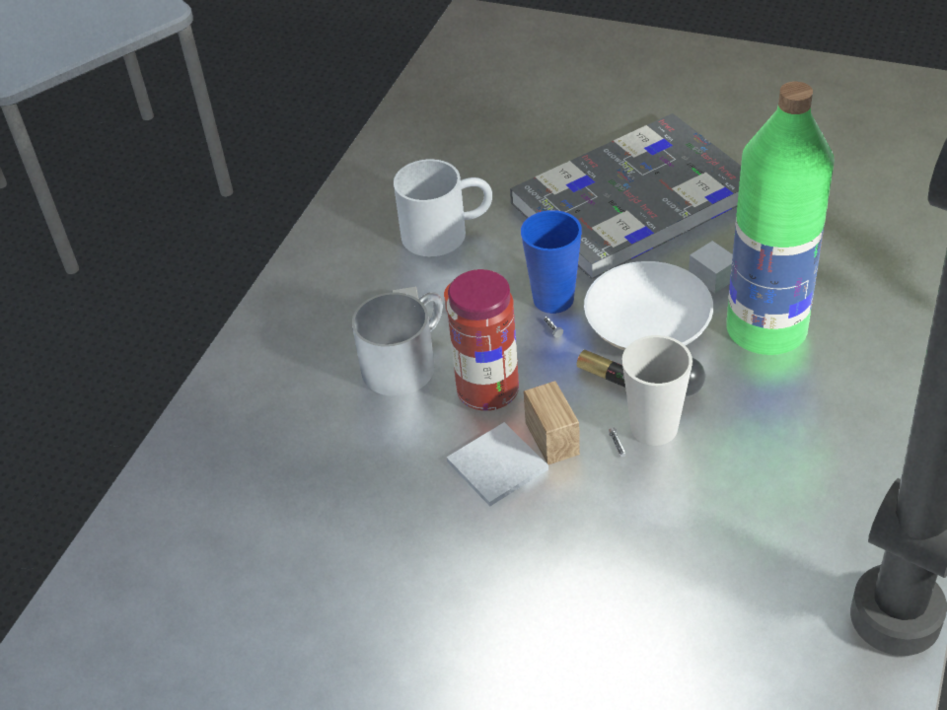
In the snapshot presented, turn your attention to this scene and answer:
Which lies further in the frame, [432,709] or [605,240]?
[605,240]

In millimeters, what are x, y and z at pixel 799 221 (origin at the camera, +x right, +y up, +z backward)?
(318, 130, -1310)

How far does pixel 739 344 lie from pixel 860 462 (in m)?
0.195

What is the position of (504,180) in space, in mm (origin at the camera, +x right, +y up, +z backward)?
(39, 218, -1679)

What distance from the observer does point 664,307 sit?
1.501 metres

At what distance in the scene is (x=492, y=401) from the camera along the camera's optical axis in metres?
1.401

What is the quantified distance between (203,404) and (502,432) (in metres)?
0.329

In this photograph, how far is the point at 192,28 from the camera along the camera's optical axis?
11.397 ft

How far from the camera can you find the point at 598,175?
5.369ft

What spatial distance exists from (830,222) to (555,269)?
1.188 ft

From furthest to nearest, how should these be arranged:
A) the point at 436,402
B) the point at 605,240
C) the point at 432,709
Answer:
1. the point at 605,240
2. the point at 436,402
3. the point at 432,709

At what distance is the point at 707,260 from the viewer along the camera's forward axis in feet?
4.951

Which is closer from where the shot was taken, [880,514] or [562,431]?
[880,514]

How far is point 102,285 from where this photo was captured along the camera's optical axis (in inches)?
110.72

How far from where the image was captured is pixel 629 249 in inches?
61.15

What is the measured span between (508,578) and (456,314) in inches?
10.37

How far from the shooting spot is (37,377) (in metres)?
2.640
